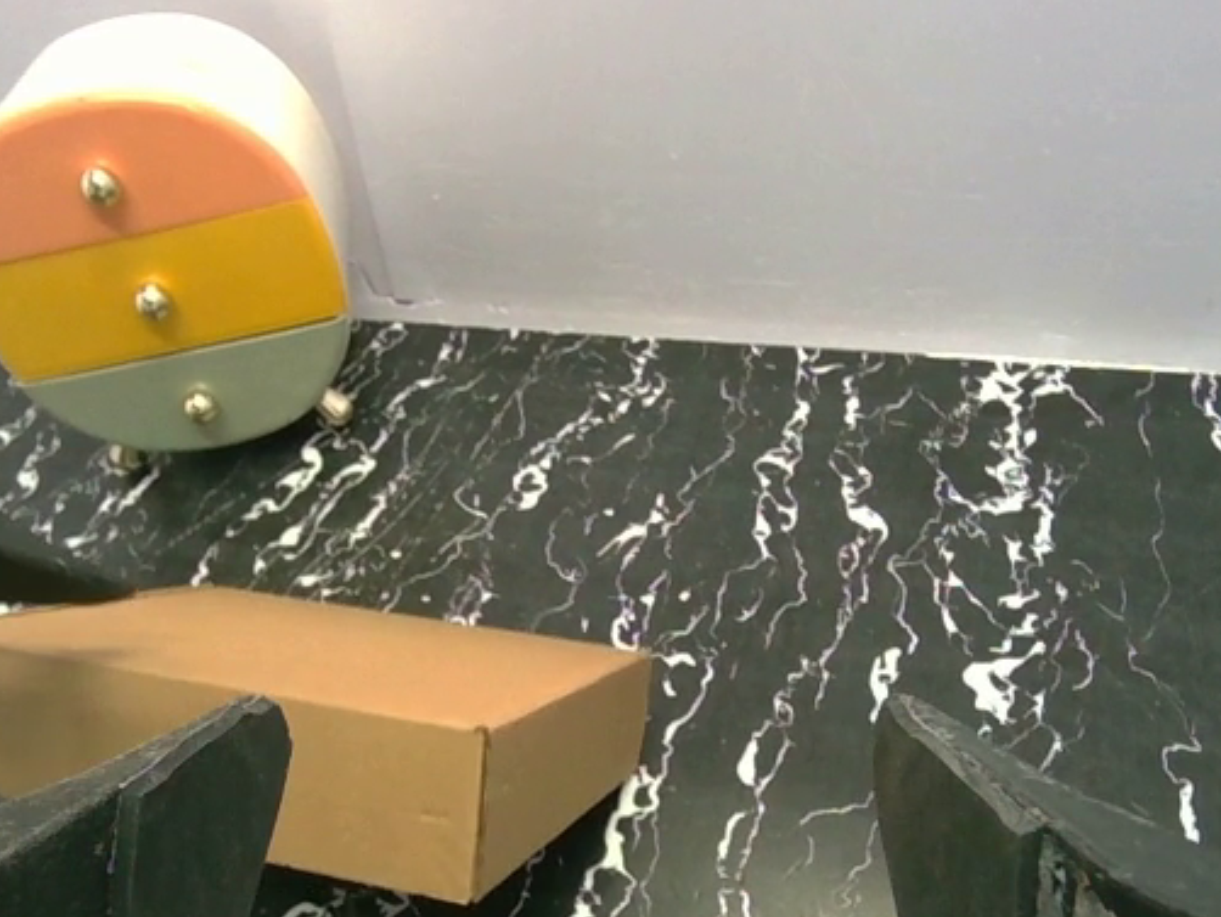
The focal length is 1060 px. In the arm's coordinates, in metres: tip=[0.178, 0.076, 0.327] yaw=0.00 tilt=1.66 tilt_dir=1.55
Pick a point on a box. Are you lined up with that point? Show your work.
Box: at (470, 728)
Going straight down, the gripper lands: below the picture
Gap right in the picture ≈ -0.064 m
Gap up in the picture ≈ 0.123 m
Picture right, in the arm's axes = (cos(yaw), sin(yaw)) = (cos(0.00), sin(0.00)) = (1.000, 0.000)
Picture up, in the arm's axes = (-sin(yaw), cos(yaw)) = (0.000, 1.000)
Move = gap right · picture right + gap up · picture up = -0.064 · (1.000, 0.000) + 0.123 · (0.000, 1.000) = (-0.064, 0.123) m
Goal = tip + move = (0.178, 0.076) + (-0.064, 0.123) = (0.114, 0.199) m
Length of the move = √((-0.064)² + 0.123²) = 0.139 m
Lined up (within 0.02 m)? 0.139 ≥ 0.02, so no
